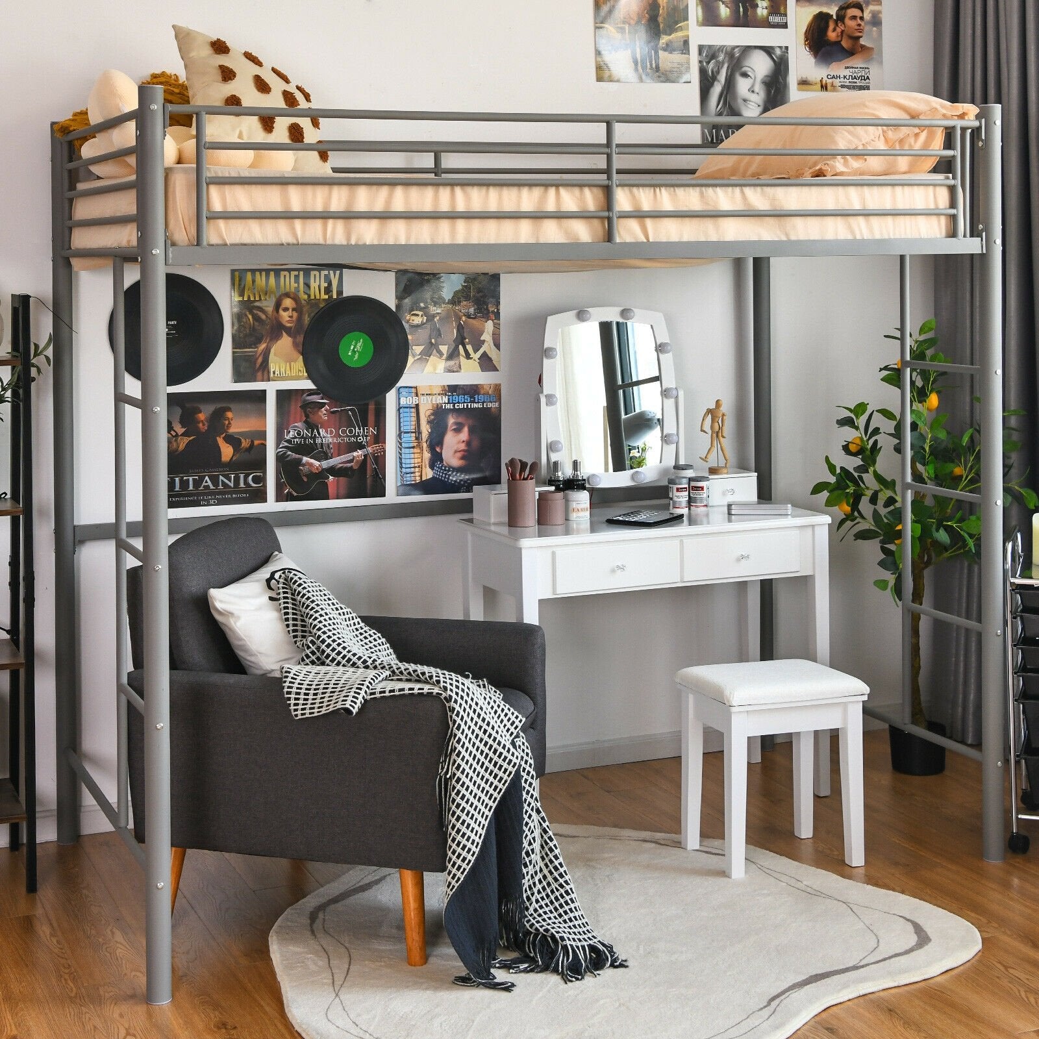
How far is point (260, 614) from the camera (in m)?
3.113
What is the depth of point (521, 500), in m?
3.838
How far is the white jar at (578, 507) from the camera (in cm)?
390.4
